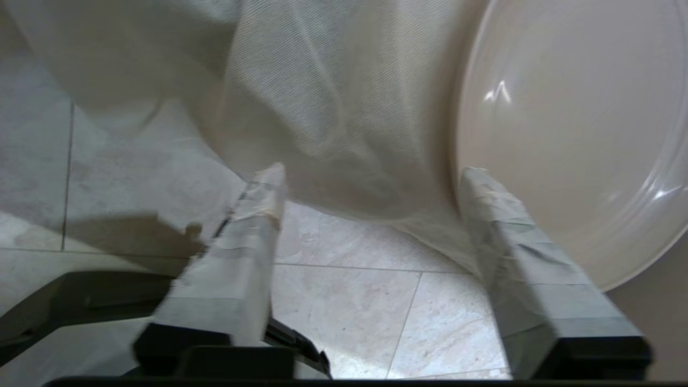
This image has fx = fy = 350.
Operator: Now determine: the spot at (70,368) or the spot at (277,310), which is farther from the camera?
a) the spot at (70,368)
b) the spot at (277,310)
Robot: b
Operator: Give me the depth of the spot at (296,306).
a) 12cm
b) 42cm
c) 23cm
d) 78cm
Robot: d
Operator: For this image, determine the depth of the spot at (80,161).
a) 26cm
b) 53cm
Robot: b
Operator: does the spot at (66,279) sit further than 80cm away from the lens
a) Yes
b) No
Robot: b
Operator: Identify whichever of the spot at (411,325) and the spot at (204,236) lies farther from the camera.
a) the spot at (411,325)
b) the spot at (204,236)
Robot: a
